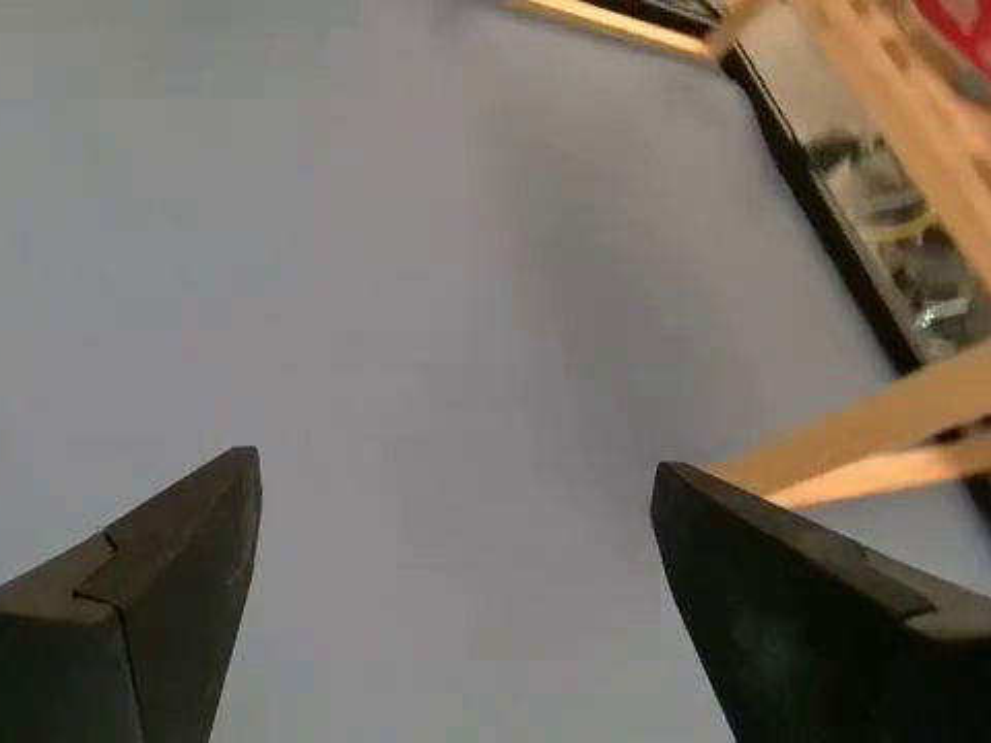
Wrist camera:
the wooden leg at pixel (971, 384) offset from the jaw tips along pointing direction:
4.0 inches.
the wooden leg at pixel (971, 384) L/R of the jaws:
Right.
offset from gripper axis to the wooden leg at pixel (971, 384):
Right by 6.7 inches, down by 0.8 inches.
